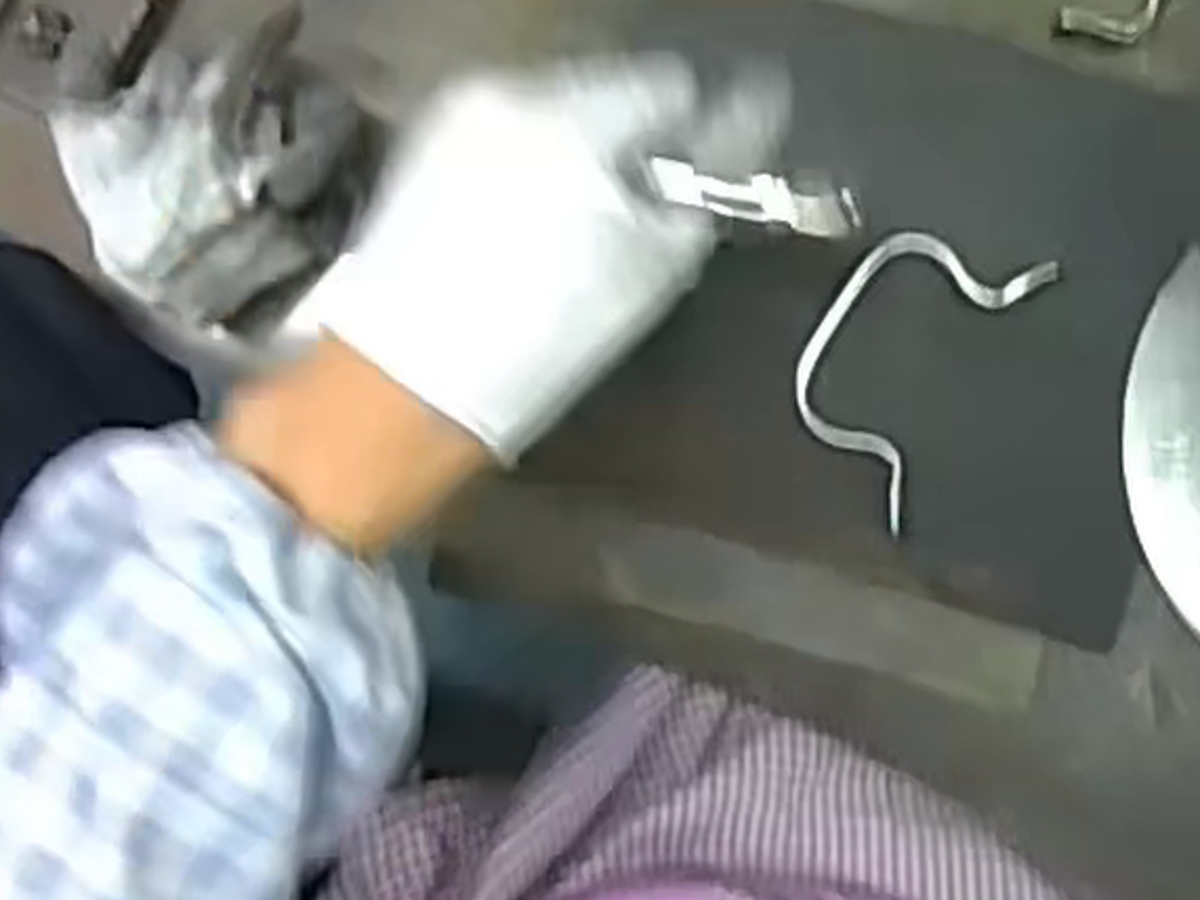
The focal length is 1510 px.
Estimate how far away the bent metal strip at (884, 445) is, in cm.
47.2
